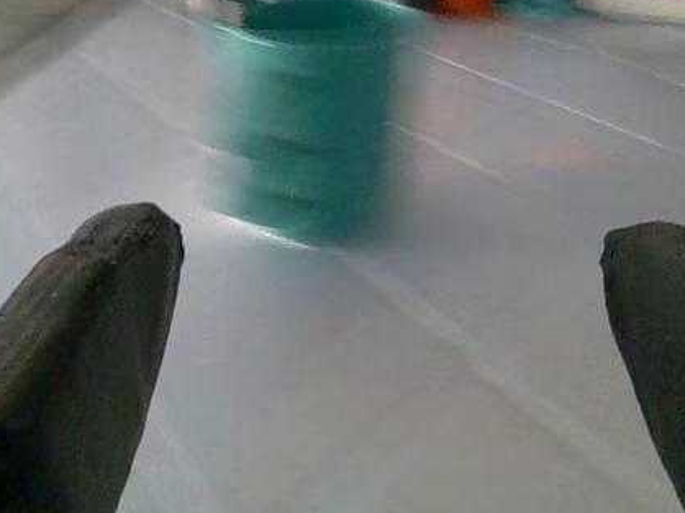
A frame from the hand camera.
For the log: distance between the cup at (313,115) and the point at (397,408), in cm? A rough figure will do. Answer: roughly 11 centimetres
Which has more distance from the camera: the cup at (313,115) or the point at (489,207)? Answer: The point at (489,207) is further.
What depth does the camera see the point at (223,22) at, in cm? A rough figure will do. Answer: Somewhere near 25 centimetres.
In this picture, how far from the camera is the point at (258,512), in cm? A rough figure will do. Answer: The point at (258,512) sits about 18 centimetres away.
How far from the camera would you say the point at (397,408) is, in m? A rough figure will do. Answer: I'd estimate 0.21 metres.
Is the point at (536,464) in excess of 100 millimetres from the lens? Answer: Yes
